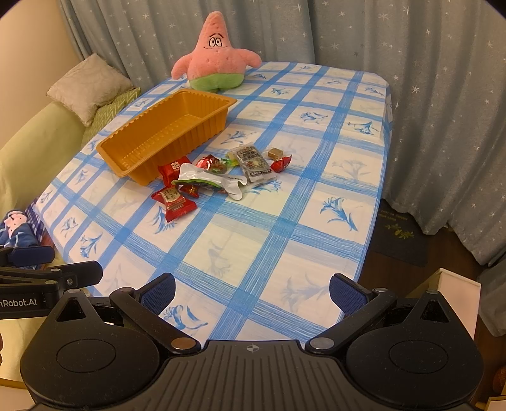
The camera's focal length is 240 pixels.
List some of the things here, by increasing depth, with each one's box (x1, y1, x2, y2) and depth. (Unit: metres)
1. red snack packet: [151, 185, 197, 222], 0.344 m
2. white green snack pouch: [231, 144, 276, 186], 0.361 m
3. red snack packet: [270, 155, 292, 173], 0.364 m
4. white green snack pouch: [172, 163, 248, 200], 0.365 m
5. red wrapped candy: [179, 185, 199, 198], 0.370 m
6. red snack packet: [158, 156, 199, 198], 0.386 m
7. gold wrapped candy: [268, 148, 283, 161], 0.391 m
8. red snack packet: [196, 155, 227, 174], 0.402 m
9. pink starfish plush toy: [171, 11, 262, 91], 0.520 m
10. orange plastic basket: [97, 89, 237, 186], 0.531 m
11. beige pillow: [46, 54, 133, 126], 0.998 m
12. dark floor mat: [368, 199, 429, 267], 1.056 m

